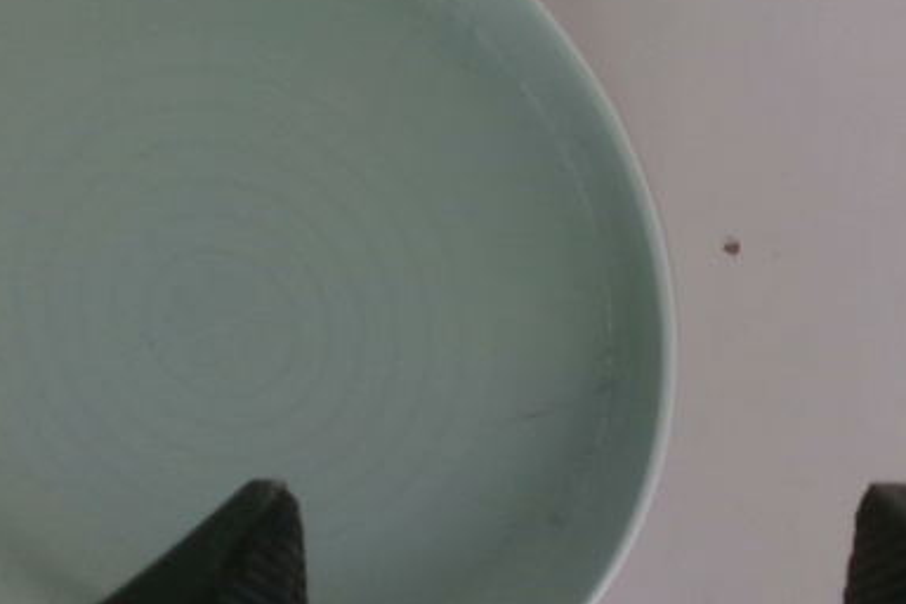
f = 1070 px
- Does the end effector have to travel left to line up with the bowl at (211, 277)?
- Yes
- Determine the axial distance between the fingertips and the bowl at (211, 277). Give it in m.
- 0.108 m in the pointing direction.
